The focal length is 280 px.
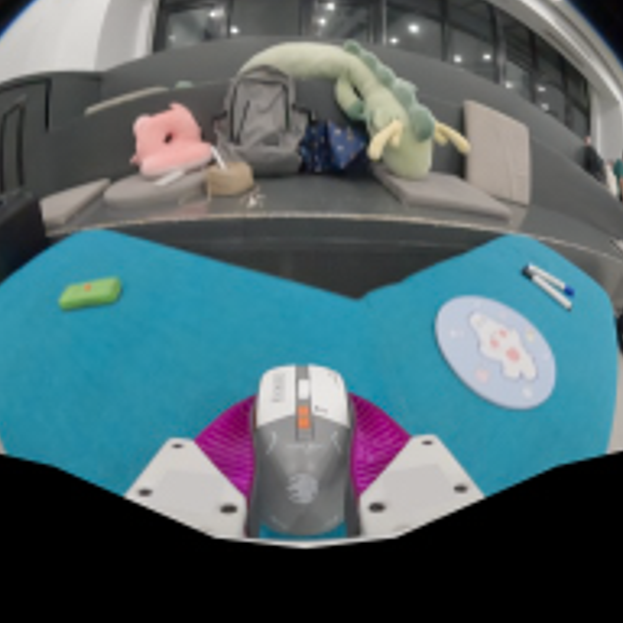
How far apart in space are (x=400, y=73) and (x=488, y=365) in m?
1.728

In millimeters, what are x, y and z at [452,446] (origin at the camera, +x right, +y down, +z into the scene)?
(125, 122, 209)

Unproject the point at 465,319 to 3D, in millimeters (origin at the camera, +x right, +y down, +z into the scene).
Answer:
(206, 14, 341)

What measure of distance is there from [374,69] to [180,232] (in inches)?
35.21

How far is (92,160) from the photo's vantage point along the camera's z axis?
0.878 meters

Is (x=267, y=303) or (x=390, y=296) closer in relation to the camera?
(x=267, y=303)

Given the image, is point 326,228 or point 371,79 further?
point 371,79

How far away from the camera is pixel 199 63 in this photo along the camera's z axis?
40.62 inches

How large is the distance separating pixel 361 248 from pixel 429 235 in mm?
191

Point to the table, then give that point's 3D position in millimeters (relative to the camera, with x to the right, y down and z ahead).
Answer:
(137,368), at (-183, 64, 257)

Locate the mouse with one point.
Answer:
[300, 449]

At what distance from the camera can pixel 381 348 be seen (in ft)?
1.005

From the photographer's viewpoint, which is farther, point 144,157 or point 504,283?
point 144,157

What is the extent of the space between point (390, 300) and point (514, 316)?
0.669ft

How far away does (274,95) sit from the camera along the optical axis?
31.12 inches

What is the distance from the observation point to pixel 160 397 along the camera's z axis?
0.235 m

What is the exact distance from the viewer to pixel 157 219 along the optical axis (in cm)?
60.0

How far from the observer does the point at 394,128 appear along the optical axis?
28.26 inches

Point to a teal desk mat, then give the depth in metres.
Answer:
[235,335], 0.310 metres

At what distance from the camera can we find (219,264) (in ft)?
1.439
